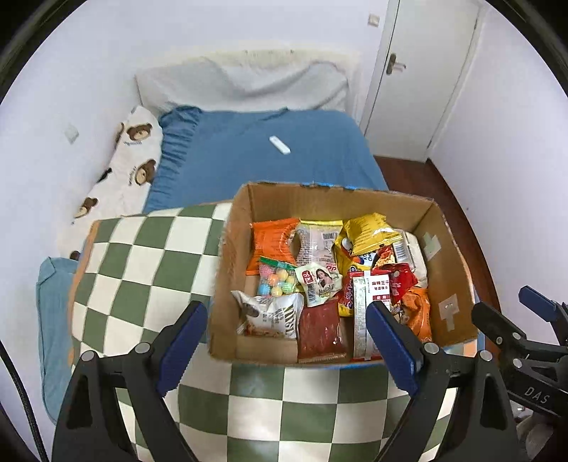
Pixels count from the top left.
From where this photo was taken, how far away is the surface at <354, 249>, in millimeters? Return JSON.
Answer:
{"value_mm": 300}
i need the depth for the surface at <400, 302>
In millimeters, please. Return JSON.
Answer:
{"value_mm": 285}
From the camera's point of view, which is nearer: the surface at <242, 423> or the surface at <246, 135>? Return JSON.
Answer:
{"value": "surface at <242, 423>"}
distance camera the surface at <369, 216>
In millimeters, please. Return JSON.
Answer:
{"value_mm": 319}
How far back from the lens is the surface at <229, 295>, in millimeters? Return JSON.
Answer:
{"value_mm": 251}
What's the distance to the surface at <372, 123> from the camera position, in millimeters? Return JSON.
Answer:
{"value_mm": 1513}
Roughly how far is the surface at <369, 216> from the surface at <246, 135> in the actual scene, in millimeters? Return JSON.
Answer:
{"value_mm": 988}
